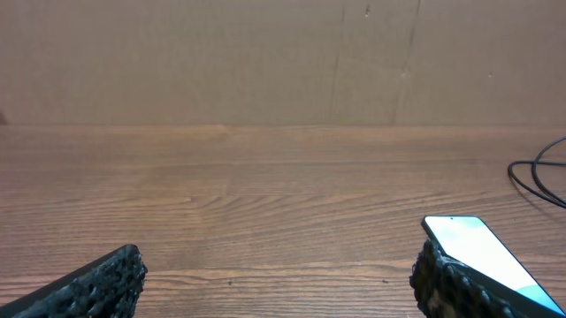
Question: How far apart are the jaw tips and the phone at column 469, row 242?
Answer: 12.8 inches

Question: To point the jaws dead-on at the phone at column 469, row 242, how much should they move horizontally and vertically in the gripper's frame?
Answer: 8.5 inches right, 6.3 inches down

